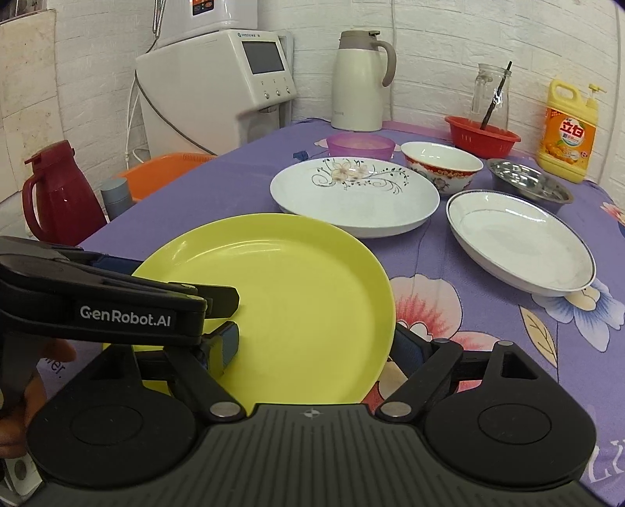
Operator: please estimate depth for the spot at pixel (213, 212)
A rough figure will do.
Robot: Around 30 centimeters.
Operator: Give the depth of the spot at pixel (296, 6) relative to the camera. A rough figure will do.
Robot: Around 58 centimeters.
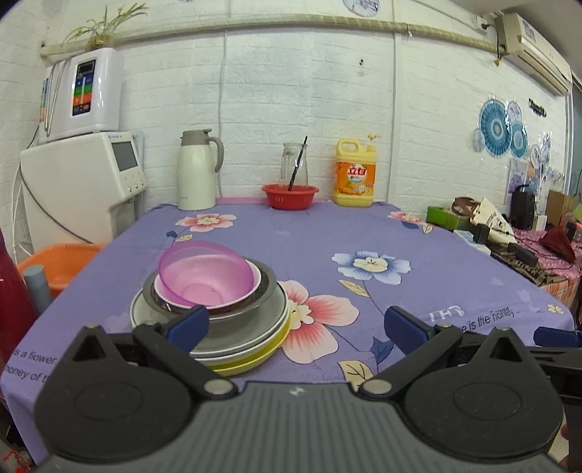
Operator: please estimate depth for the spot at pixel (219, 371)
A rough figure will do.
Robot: Around 20 centimeters.
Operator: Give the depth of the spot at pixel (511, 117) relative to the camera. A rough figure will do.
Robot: Around 102 centimeters.
